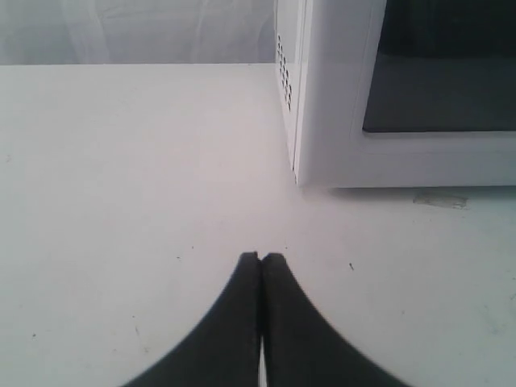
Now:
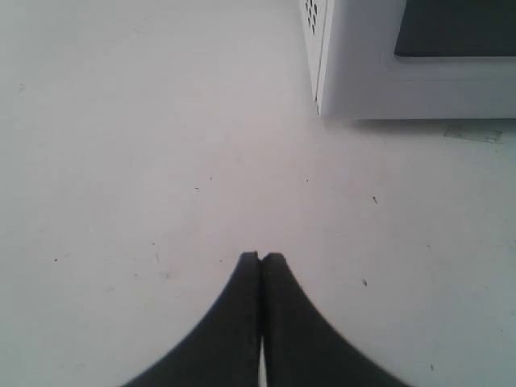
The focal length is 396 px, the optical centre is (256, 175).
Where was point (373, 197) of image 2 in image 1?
[350, 264]
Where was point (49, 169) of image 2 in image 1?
[30, 240]
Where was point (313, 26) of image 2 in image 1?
[289, 103]
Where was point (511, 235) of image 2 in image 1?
[482, 301]
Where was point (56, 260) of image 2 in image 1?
[34, 334]
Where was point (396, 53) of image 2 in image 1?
[364, 129]
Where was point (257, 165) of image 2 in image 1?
[238, 232]
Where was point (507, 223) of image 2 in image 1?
[477, 288]
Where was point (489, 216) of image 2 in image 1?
[460, 281]
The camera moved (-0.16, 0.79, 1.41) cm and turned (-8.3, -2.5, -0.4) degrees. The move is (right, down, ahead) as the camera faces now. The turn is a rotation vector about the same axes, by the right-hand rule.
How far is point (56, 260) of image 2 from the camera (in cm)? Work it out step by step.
In image 1: (34, 334)
Lens distortion: small
Corrected for the turn = (34, 334) rotated by (8.3, 2.5, 0.4) degrees = (65, 267)
Shift in x = 65 - 56 = 9 px, too small to triangulate
Depth by eye ≈ 26.4 cm
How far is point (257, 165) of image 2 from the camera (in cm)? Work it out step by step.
In image 1: (238, 232)
Lens distortion: small
Corrected for the turn = (238, 232) rotated by (8.3, 2.5, 0.4) degrees = (255, 174)
Shift in y = 174 - 165 = 9 px, too small to triangulate
Depth by eye ≈ 33.7 cm
